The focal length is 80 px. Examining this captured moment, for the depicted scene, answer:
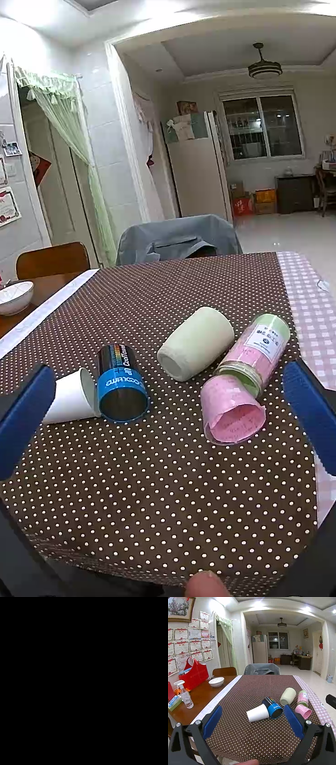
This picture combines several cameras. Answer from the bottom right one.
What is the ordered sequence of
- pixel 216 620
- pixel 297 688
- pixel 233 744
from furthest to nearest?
pixel 216 620 → pixel 297 688 → pixel 233 744

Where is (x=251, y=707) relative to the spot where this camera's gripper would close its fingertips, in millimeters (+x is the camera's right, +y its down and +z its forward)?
(-4, 111, 310)

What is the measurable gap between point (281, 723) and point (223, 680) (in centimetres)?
64.7

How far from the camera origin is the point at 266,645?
11.812 ft

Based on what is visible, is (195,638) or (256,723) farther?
(195,638)

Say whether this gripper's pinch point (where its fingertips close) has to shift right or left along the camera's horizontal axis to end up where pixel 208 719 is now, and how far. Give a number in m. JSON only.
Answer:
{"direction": "left", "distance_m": 0.051}

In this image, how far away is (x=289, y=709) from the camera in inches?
3.65

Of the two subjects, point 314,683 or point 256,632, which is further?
point 256,632

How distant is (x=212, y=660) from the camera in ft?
4.58

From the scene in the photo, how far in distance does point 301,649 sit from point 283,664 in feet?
5.59

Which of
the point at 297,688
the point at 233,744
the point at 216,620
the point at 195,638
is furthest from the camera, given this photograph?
the point at 216,620

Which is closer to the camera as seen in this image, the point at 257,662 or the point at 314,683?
the point at 314,683

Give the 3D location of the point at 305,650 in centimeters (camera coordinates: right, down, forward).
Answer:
(317.4, -185.5, 374.1)

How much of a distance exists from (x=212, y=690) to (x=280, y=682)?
0.64 meters

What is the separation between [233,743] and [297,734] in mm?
275

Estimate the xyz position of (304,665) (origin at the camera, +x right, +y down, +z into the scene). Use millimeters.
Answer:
(2654, -788, 3373)

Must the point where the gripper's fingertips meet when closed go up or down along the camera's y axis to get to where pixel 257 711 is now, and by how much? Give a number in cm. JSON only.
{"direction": "down", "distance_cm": 9.3}

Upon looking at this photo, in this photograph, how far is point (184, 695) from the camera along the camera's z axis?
408 mm

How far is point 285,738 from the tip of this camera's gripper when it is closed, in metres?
0.25

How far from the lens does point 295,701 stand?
43.0 centimetres

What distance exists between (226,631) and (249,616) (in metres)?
1.70

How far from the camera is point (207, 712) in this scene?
0.40 metres

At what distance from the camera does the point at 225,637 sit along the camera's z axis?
85.07 inches

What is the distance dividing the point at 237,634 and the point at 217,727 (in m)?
2.57

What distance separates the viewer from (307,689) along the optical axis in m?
0.54

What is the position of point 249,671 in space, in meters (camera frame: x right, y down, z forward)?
(-0.038, -0.142, 1.185)

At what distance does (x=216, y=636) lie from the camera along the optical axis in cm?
144.6
